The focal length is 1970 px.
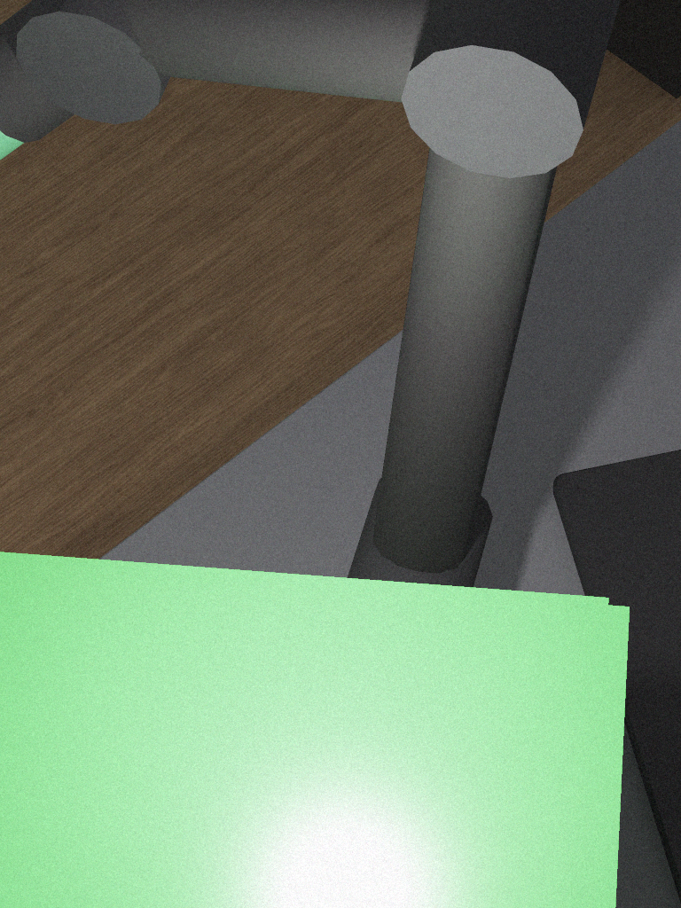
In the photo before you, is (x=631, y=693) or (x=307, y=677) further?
(x=631, y=693)

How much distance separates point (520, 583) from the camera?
121.5 centimetres

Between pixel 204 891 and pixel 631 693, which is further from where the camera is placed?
pixel 631 693

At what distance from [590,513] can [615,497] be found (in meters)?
0.02

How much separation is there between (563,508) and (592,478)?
2.9 cm

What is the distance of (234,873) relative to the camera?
0.69 metres

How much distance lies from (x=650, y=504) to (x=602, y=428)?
0.234 feet

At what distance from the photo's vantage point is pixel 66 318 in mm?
2430

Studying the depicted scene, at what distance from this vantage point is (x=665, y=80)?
2559 mm

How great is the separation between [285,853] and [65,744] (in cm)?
9.4

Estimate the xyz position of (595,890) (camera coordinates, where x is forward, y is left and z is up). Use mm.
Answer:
(682, -88, -152)

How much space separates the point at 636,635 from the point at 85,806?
537mm

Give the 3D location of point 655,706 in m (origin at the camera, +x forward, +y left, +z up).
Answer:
(1.150, -0.184, -0.148)

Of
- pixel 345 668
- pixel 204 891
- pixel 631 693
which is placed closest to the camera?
pixel 204 891

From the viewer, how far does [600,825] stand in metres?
0.69

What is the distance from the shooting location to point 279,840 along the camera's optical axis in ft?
2.30

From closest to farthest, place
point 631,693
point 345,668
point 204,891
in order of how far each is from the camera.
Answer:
1. point 204,891
2. point 345,668
3. point 631,693

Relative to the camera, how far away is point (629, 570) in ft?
3.94

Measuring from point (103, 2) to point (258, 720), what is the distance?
0.981ft

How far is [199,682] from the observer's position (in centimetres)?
73.7

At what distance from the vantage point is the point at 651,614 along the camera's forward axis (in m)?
1.18

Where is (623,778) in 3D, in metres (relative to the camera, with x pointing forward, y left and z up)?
(1.139, -0.164, -0.188)
